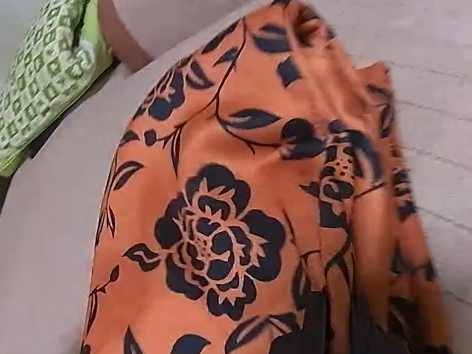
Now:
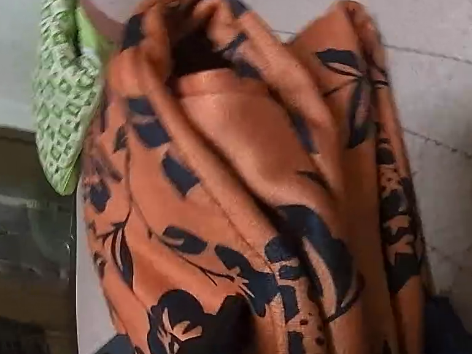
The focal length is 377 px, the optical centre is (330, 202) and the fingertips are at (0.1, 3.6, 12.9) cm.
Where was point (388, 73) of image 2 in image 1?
[396, 115]
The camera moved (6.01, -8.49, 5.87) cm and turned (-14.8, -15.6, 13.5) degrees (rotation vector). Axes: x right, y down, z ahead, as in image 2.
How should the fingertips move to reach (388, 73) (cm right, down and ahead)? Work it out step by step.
Same point in image 1: (396, 115)
Lens distortion: small
With the camera's turn undone = (396, 115) rotated by (14.8, 15.6, -13.5) degrees = (483, -40)
Shift in y = -40 - 73 = -113 px
Pixels from centre = -40 - 202 = -242 px
Depth = (focal length * move down - pixels from centre * move ahead) / shift = (377 * (-8.49) - (-242) * 5.87) / (-113) = (-3200.73 - (-1420.54)) / (-113) = -1780.19 / (-113) = 15.8 cm
Right of the camera: about 2.6 cm
Down from the camera: about -5.7 cm
From the fingertips = (right, down, depth) - fingertips = (2.6, -5.7, 15.8) - (0.1, 3.6, 12.9) = (2.5, -9.3, 2.9) cm
Is that point where the fingertips would close? no
